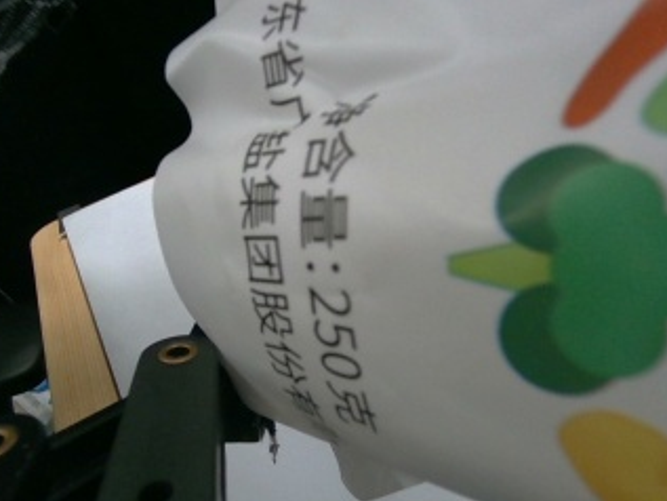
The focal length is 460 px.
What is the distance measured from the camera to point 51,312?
1.027 ft

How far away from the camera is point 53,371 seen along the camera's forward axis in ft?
0.879

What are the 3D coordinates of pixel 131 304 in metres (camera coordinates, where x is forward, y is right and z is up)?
(0.271, -0.122, -0.033)

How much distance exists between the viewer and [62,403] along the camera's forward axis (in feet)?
0.809

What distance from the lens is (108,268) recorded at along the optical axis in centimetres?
30.9

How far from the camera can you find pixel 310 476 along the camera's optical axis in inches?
6.72

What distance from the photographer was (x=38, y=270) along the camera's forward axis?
36.4cm

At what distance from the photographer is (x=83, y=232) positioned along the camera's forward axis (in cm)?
35.8

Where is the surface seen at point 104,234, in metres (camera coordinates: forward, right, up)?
(0.346, -0.178, 0.012)

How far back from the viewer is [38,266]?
368 mm

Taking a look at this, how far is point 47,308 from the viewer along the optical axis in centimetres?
31.9
